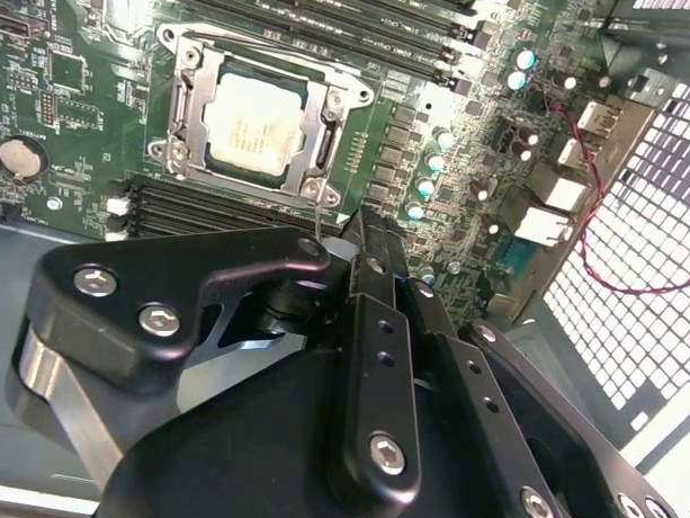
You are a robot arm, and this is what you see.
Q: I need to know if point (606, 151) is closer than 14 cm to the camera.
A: Nope
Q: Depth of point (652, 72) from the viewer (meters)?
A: Approximately 0.187 m.
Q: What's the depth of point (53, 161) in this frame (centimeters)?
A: 23.1 cm, roughly.
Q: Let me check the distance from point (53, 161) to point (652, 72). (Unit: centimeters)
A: Just about 28.8 cm.
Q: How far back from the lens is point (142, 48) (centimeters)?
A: Estimated at 20.5 cm.
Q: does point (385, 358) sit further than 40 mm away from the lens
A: Yep
